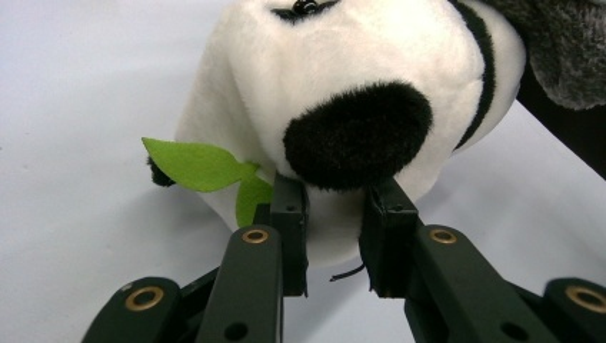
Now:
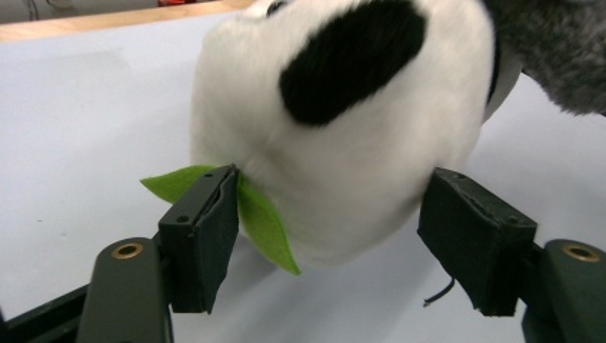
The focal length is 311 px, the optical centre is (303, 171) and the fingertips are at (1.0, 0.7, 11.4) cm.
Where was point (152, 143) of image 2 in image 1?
[138, 96]
